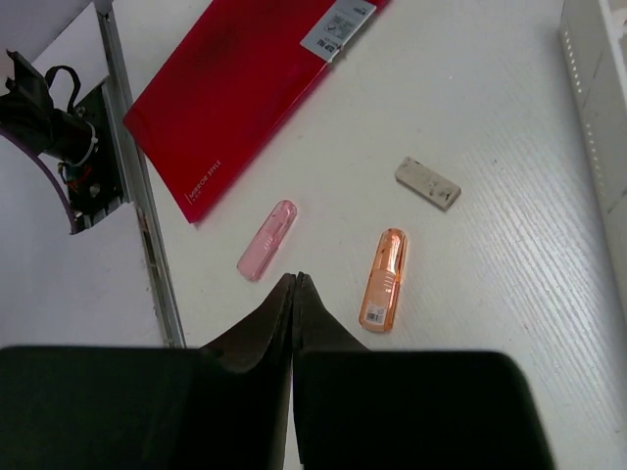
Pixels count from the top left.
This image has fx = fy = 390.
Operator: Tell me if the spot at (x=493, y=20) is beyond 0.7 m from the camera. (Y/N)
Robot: N
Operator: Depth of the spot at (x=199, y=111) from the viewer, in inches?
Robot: about 18.4 in
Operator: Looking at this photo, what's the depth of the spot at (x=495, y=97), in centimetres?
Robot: about 31.6 cm
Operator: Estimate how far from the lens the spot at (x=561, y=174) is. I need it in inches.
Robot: about 11.1 in
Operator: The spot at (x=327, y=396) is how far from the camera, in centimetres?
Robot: about 3.2 cm
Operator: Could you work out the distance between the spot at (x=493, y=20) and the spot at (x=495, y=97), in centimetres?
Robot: about 7.6 cm
